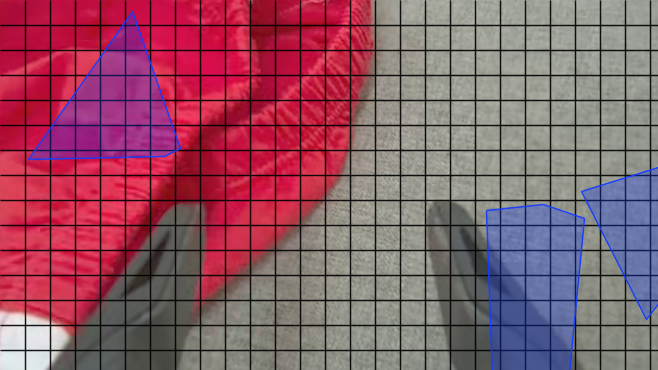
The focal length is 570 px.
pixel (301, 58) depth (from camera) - 17.4 cm
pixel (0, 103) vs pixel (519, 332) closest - pixel (519, 332)
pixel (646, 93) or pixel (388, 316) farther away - pixel (646, 93)
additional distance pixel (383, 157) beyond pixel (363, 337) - 2.7 cm
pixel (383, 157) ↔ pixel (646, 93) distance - 7.8 cm
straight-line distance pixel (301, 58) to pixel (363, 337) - 8.6 cm
